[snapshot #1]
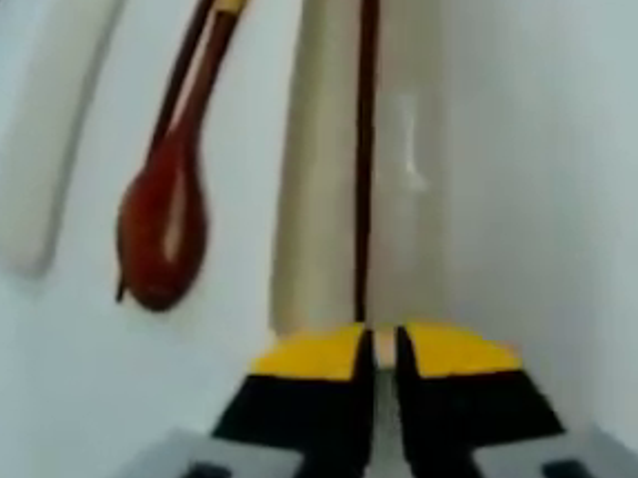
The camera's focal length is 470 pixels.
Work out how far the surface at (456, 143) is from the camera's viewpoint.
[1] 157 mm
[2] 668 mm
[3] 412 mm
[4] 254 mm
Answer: 1
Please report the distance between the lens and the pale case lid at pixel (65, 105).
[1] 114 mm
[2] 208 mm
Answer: 2
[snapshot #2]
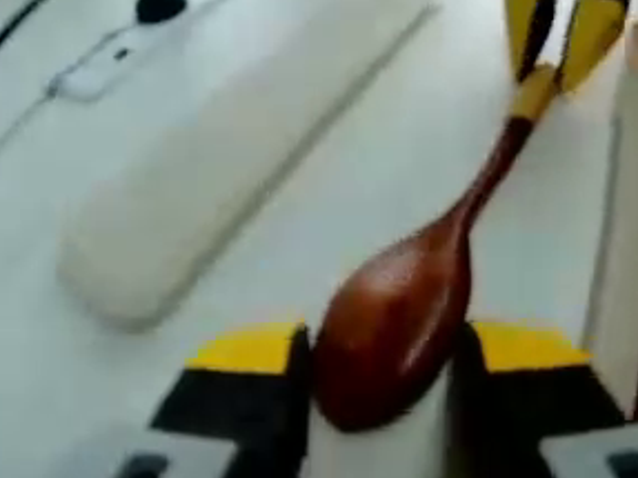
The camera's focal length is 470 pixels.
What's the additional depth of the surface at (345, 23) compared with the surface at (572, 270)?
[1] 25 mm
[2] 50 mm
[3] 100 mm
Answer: 3
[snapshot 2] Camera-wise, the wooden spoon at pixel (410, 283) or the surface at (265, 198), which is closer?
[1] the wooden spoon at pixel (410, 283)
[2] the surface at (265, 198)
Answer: 1
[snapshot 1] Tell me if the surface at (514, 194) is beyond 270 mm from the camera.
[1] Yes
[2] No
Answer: 2
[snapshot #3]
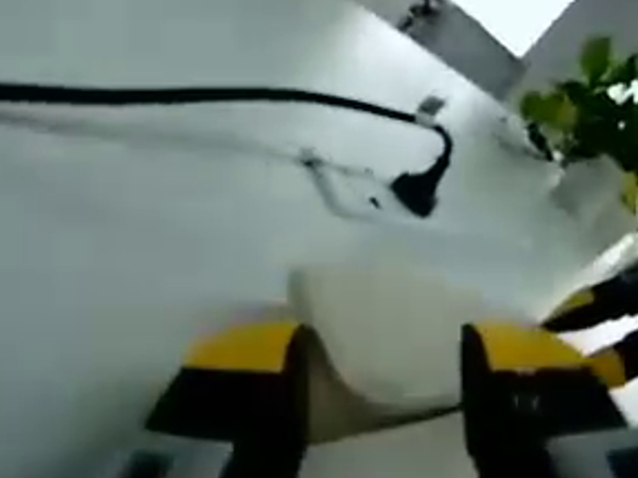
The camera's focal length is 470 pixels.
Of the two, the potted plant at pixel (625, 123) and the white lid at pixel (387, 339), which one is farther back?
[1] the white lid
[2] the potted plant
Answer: 2
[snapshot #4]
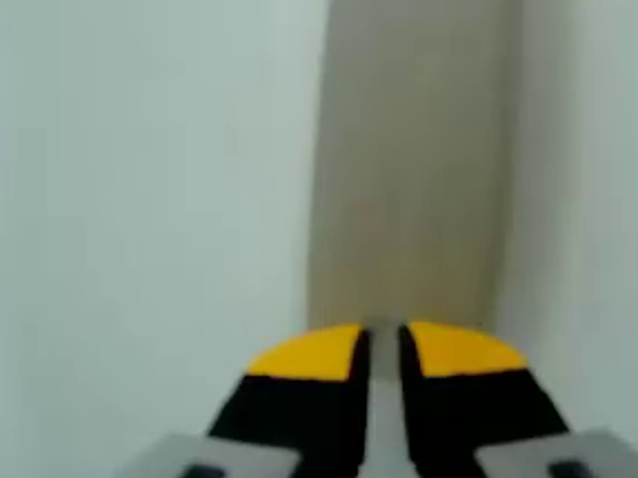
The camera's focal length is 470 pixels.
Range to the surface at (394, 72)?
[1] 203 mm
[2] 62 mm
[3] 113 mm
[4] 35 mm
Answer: 3
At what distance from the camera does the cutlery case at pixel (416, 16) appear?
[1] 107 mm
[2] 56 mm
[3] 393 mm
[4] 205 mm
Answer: 1
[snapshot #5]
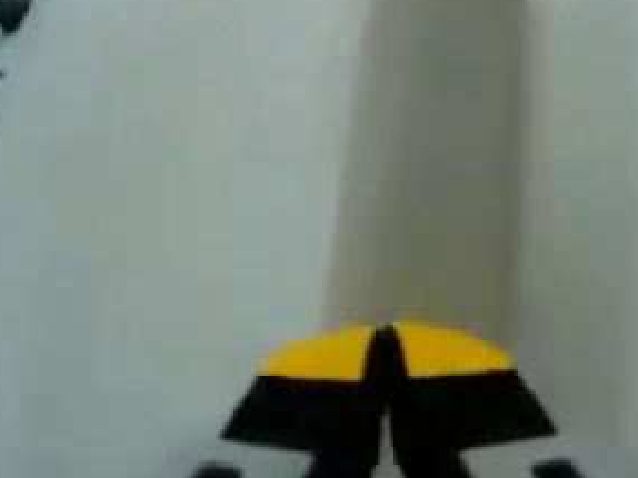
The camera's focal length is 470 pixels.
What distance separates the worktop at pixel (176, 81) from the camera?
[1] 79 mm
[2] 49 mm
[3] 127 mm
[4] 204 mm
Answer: 4
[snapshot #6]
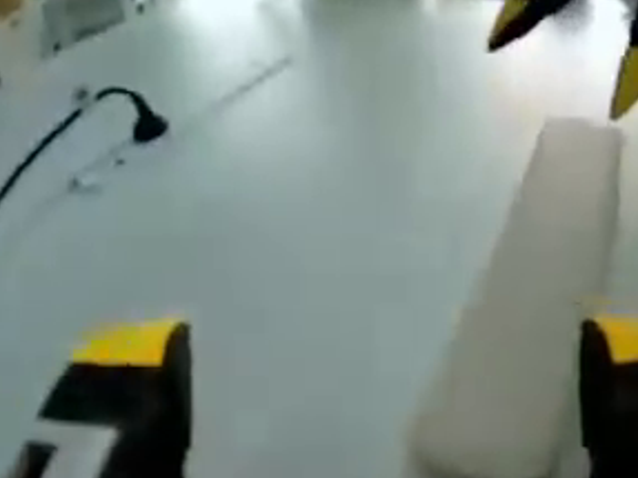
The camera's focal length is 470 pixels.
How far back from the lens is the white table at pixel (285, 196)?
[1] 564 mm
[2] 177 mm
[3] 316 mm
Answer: 3
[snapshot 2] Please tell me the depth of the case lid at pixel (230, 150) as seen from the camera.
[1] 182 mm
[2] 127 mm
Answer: 1
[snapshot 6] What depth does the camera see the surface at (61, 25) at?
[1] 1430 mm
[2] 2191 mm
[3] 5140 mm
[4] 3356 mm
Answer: 2
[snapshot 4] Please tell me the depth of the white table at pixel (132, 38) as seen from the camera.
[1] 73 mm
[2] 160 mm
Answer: 2
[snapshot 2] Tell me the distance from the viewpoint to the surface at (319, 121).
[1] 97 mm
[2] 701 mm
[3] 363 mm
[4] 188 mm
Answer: 4
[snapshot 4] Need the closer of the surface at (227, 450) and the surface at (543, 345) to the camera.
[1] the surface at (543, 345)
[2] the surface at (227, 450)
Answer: 2
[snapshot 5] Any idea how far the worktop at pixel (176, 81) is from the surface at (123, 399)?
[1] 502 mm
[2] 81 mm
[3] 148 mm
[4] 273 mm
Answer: 3
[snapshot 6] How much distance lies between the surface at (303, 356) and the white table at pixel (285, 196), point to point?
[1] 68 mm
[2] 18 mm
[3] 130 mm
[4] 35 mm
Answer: 3
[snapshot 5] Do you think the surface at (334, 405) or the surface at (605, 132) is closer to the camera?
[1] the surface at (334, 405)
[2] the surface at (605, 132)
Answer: 1
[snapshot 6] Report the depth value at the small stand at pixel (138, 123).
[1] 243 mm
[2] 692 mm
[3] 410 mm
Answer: 3
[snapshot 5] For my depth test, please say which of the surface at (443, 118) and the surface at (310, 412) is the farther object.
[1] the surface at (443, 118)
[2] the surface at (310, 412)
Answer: 1
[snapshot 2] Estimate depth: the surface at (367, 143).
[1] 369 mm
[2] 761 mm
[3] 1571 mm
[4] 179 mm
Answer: 4
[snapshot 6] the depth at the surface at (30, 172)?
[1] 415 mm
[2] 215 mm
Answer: 1
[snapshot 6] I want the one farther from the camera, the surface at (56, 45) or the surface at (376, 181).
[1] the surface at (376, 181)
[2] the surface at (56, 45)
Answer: 2
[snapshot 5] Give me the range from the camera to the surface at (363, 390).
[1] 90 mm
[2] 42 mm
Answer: 1
